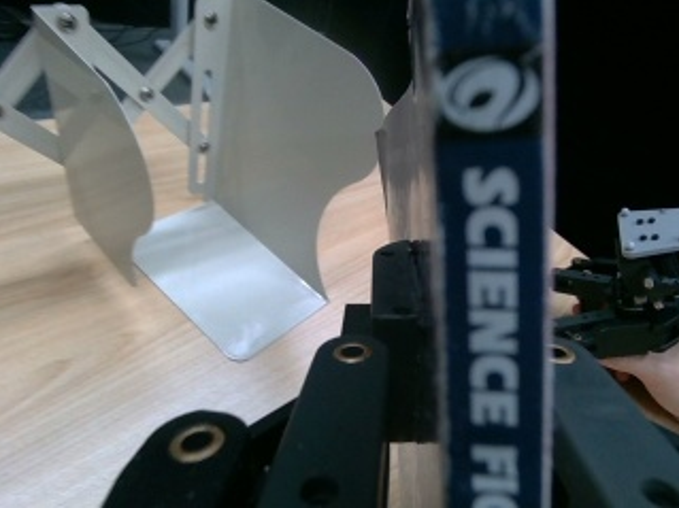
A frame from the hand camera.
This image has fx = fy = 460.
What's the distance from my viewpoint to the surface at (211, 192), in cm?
roughly 38.5 cm
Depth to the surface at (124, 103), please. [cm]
roughly 28.8 cm
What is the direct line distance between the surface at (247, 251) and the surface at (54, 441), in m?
roughly 0.170 m
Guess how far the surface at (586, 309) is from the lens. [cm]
roughly 36.2 cm
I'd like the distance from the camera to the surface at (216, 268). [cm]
roughly 34.3 cm
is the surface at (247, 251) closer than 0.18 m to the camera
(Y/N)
N
